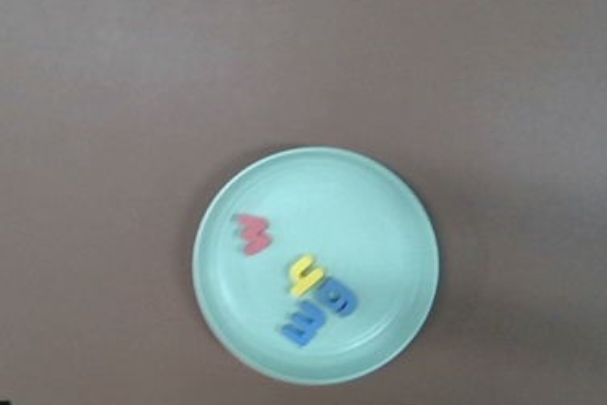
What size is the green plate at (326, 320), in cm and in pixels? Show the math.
True size ≈ 20.0 cm
Edge pixels: (192, 265), (438, 265)
Size in pixels = 438 − 192 = 246 px
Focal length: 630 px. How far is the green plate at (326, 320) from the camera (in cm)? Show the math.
Distance = focal length × true size ÷ size in pixels = 630 × 20.0 ÷ 246 = 51.2 cm
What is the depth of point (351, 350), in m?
0.54
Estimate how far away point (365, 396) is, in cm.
55.2
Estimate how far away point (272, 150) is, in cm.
52.9
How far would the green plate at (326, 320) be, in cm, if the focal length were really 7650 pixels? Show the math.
Distance = focal length × true size ÷ size in pixels = 7650 × 20.0 ÷ 246 = 622.0 cm
